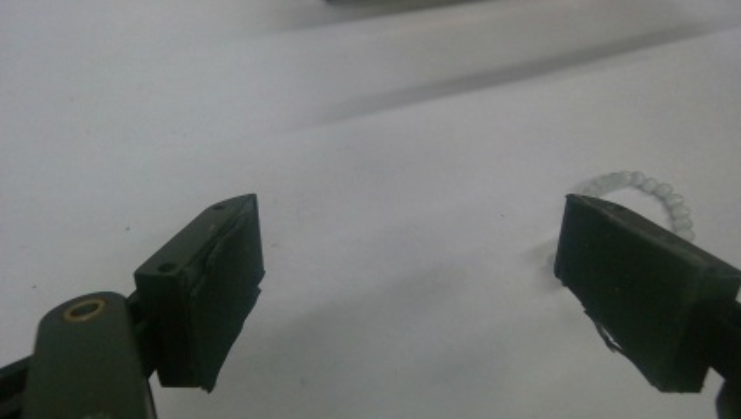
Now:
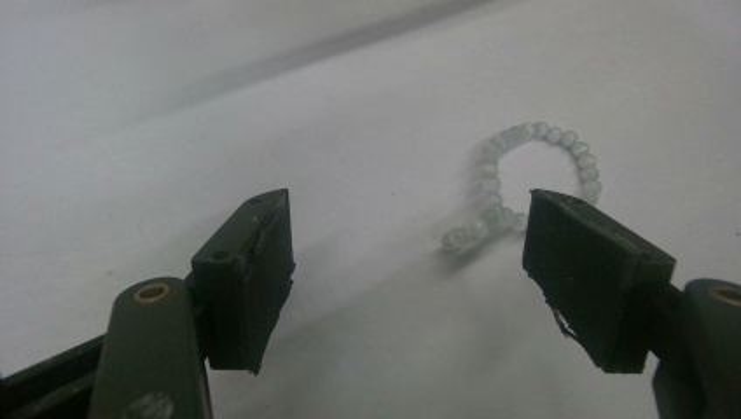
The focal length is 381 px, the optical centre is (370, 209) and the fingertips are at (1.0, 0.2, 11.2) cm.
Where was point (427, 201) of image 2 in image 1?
[532, 226]
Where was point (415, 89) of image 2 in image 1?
[524, 131]
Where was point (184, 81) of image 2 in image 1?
[330, 101]
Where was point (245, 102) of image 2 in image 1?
[379, 124]
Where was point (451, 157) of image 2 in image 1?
[555, 192]
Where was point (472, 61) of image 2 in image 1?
[576, 113]
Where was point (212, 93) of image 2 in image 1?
[352, 114]
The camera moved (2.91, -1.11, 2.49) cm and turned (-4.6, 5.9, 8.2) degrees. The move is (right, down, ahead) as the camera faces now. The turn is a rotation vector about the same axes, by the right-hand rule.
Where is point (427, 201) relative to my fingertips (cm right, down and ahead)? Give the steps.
In image 1: (532, 226)
Lens distortion: small
With the camera's turn undone = (532, 226) rotated by (4.6, -5.9, -8.2) degrees = (486, 176)
Parallax in x = 486 - 427 = 59 px
Pixels from centre = 486 - 370 = 116 px
Depth = (focal length · move right - pixels from centre · move ahead) / parallax = (381 · 2.91 - 116 · 2.49) / 59 = (1108.71 - 288.84) / 59 = 819.87 / 59 = 13.9 cm
Right of the camera = (x - centre x) · depth / focal length = (427 - 370) · 13.9 / 381 = 2.1 cm
Down from the camera = (y - centre y) · depth / focal length = (201 - 209) · 13.9 / 381 = -0.3 cm
From the fingertips = (right, down, depth) - fingertips = (2.1, -0.3, 13.9) - (1.0, 0.2, 11.2) = (1.1, -0.5, 2.7) cm
Is that point where the fingertips would close? no
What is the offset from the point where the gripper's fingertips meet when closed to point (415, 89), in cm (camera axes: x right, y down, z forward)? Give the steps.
In image 1: (524, 131)
Lens distortion: small
With the camera's turn undone = (524, 131) rotated by (4.6, -5.9, -8.2) degrees = (468, 84)
Parallax in x = 468 - 415 = 53 px
Pixels from centre = 468 - 370 = 98 px
Depth = (focal length · move right - pixels from centre · move ahead) / parallax = (381 · 2.91 - 98 · 2.49) / 53 = (1108.71 - 244.02) / 53 = 864.69 / 53 = 16.3 cm
Right of the camera = (x - centre x) · depth / focal length = (415 - 370) · 16.3 / 381 = 1.9 cm
Down from the camera = (y - centre y) · depth / focal length = (89 - 209) · 16.3 / 381 = -5.1 cm
From the fingertips = (right, down, depth) - fingertips = (1.9, -5.1, 16.3) - (1.0, 0.2, 11.2) = (0.9, -5.3, 5.1) cm
Is that point where the fingertips would close? no
